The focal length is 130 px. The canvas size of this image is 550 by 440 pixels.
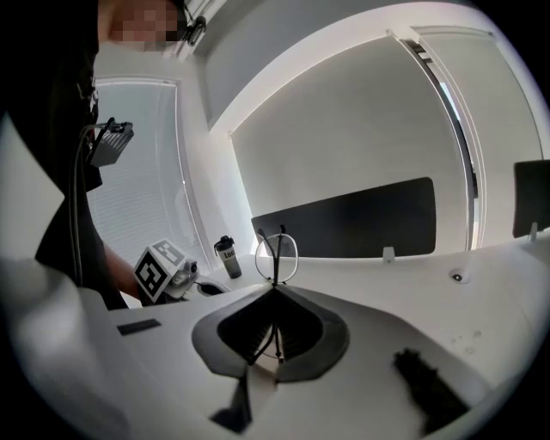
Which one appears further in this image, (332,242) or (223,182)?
(223,182)

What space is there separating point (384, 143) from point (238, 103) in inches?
35.60

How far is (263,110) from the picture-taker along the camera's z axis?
2.371ft

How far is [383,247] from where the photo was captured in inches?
14.11

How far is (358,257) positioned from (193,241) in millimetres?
910

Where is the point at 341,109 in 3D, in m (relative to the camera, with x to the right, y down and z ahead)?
(0.311, -0.529, 0.472)

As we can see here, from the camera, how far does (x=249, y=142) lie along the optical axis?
86.3 cm

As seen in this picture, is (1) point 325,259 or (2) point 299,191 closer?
(1) point 325,259

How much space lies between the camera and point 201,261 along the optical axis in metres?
0.77

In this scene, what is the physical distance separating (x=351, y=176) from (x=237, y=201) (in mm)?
814

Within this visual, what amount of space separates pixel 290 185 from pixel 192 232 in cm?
69.8

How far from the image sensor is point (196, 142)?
0.80m

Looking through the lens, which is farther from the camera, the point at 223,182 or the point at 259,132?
the point at 223,182

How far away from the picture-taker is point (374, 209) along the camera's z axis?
1.165 feet

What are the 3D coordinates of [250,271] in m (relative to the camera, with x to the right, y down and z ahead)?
(-0.138, 0.272, 0.649)

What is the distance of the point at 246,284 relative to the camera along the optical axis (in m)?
0.53

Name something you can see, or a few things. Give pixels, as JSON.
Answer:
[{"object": "glasses", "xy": [277, 252]}]

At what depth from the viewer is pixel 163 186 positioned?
656mm
